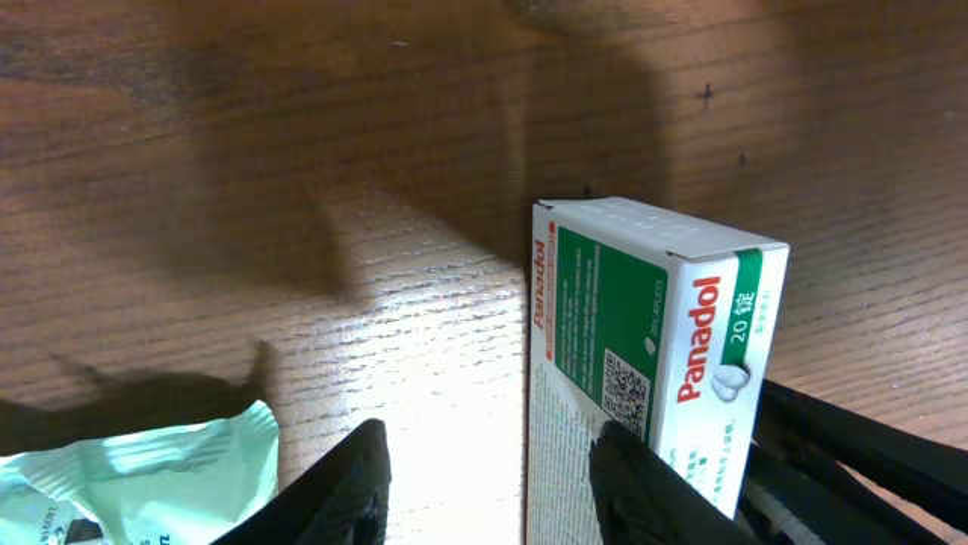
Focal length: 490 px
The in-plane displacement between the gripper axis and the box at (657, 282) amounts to 2.8 centimetres to the right and 3.6 centimetres up.
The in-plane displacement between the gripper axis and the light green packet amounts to 6.7 centimetres to the left and 1.4 centimetres down.
